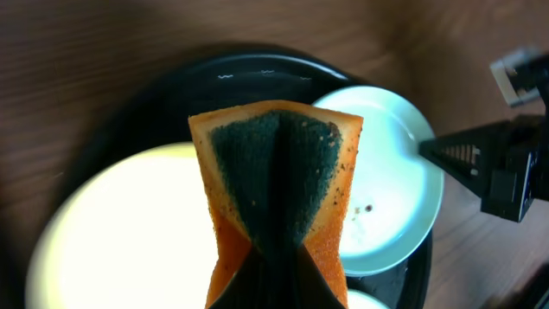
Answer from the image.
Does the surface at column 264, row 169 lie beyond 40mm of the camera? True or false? true
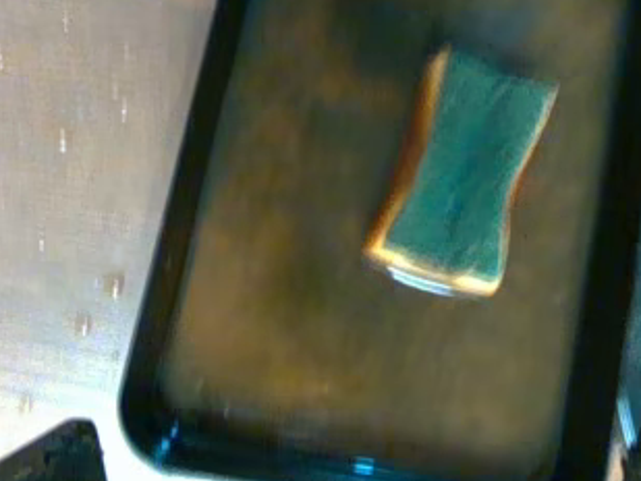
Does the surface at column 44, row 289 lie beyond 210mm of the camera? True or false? true
